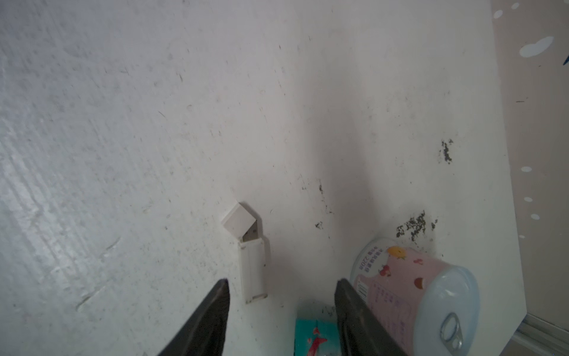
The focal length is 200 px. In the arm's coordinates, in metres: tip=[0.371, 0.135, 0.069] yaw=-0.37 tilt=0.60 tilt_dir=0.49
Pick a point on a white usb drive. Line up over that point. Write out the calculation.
White usb drive: at (252, 271)
Going straight down, the gripper lands at: (255, 253)
Offset right in the picture ~ -0.002 m
Offset up in the picture ~ -0.012 m
Picture right, in the arm's axes = (cos(yaw), sin(yaw)) = (cos(-0.37), sin(-0.37)) = (0.932, -0.362)
Picture up, in the arm's axes = (-sin(yaw), cos(yaw)) = (0.362, 0.932)
Move = offset right * picture right + offset up * picture up = -0.002 * (0.932, -0.362) + (-0.012) * (0.362, 0.932) = (-0.006, -0.010) m
Goal = tip + move = (0.371, 0.135) + (-0.006, -0.010) = (0.365, 0.125) m
Distance to move = sqrt((-0.006)**2 + (-0.010)**2) = 0.012 m
Lined up already (within 0.02 m)? 0.012 < 0.02, so yes
